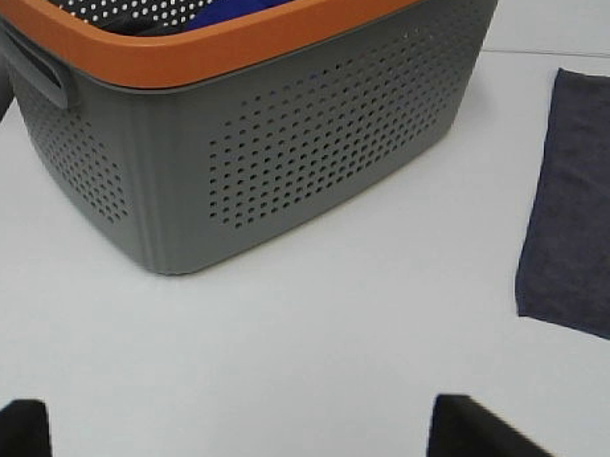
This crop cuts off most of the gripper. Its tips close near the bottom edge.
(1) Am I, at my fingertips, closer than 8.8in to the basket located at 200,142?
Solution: nope
